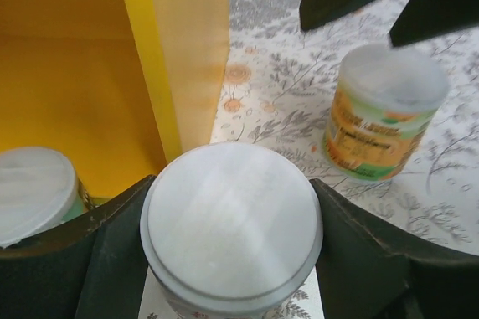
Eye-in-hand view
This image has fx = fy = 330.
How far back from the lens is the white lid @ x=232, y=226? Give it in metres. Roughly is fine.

0.11m.

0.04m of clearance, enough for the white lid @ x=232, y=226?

No.

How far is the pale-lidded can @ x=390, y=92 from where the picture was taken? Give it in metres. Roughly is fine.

0.22m.

